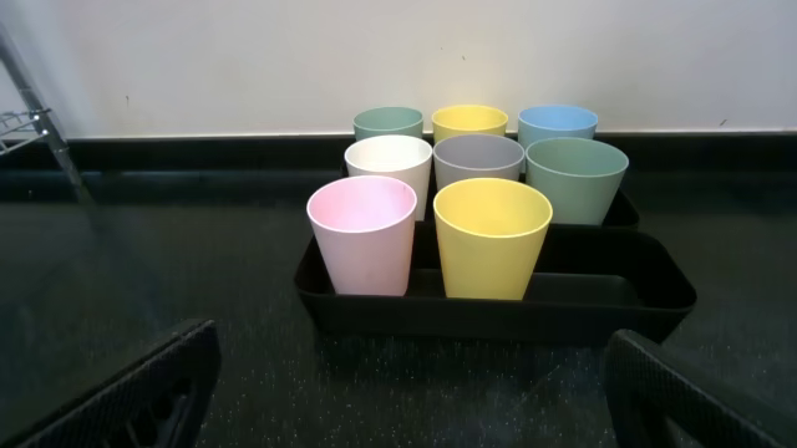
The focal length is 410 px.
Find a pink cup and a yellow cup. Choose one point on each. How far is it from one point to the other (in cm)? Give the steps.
Pink cup: at (363, 234), depth ≈ 24.5 cm
Yellow cup: at (492, 237), depth ≈ 22.7 cm
Difference in the image plane ≈ 7.4 cm
Depth difference = 24.5 - 22.7 = 1.8 cm
Total distance = √(difference in the image plane² + depth difference²) = √(7.4² + 1.8²) = 7.6 cm
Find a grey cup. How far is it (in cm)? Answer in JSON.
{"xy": [480, 158], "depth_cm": 36.0}
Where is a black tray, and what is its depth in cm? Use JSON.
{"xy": [498, 316], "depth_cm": 25.8}
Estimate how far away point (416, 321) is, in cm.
27.3
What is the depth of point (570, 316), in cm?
24.8
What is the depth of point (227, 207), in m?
0.464
